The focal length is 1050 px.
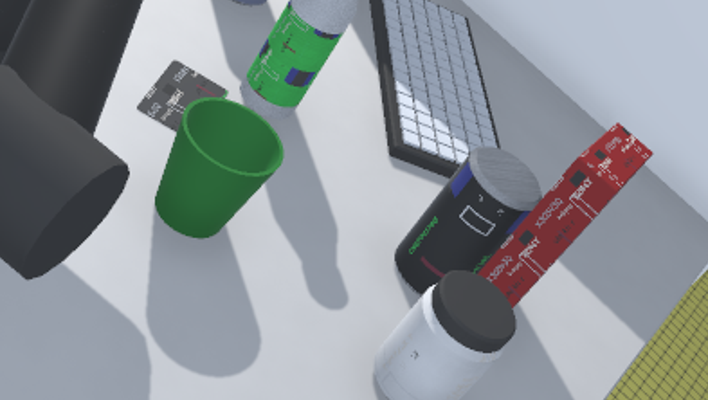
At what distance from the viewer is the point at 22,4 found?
2.360ft

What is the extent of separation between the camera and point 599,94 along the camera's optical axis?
47.79 inches

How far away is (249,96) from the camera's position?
902 millimetres

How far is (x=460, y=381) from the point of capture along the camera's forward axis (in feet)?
2.348

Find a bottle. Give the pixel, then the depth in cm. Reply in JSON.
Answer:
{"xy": [307, 33], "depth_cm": 85.1}

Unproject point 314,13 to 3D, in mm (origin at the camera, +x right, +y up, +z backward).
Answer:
(-32, 150, -840)

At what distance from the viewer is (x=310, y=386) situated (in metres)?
0.720

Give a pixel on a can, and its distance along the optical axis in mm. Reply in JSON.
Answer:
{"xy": [469, 218], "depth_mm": 787}

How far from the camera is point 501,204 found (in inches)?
30.39

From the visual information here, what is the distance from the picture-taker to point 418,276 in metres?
0.829

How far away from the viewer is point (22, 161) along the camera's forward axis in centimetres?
45.5

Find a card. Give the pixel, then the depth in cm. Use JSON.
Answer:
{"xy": [177, 94], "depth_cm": 86.5}
